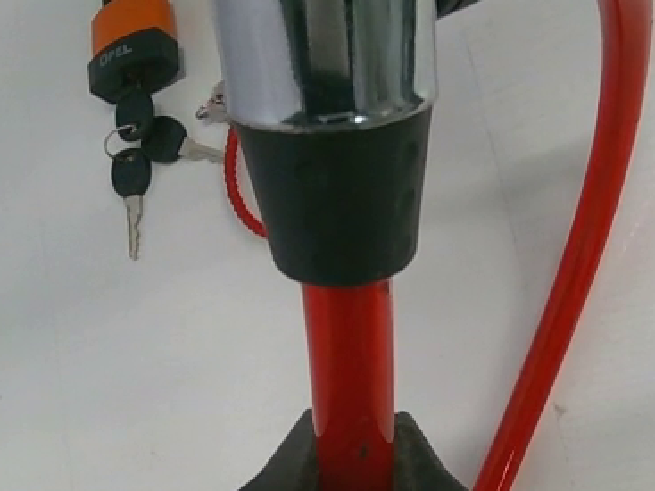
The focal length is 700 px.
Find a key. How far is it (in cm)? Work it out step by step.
Position in the image: (129, 166)
Endpoints: (131, 149), (131, 257)
Apparent span = 257 - 149 = 108 px
Real span ~ 5.4 cm
Distance = focal length * real span / apparent span = 700 * 5.4 / 108 = 35.0 cm
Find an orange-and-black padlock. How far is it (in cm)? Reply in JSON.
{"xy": [138, 52], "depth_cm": 31.7}
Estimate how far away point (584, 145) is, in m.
0.247
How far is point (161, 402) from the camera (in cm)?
32.5
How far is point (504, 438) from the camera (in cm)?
24.8
